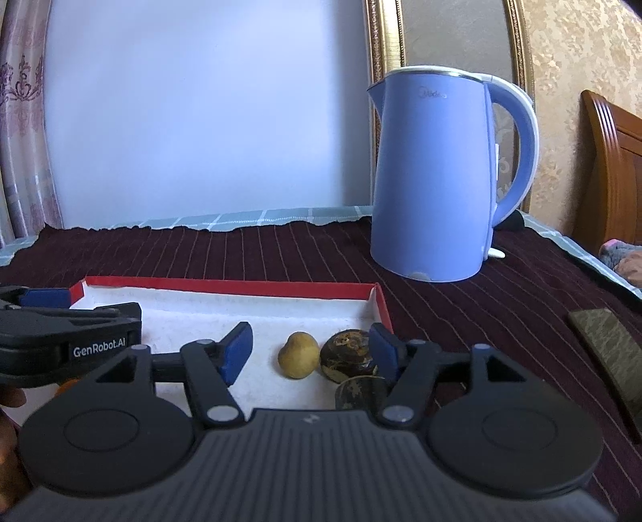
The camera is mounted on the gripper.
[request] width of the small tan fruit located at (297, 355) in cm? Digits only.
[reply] 2.7
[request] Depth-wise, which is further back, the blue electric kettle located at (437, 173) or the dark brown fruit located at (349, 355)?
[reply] blue electric kettle
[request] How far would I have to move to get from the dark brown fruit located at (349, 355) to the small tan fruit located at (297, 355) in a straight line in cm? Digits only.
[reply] 3.4
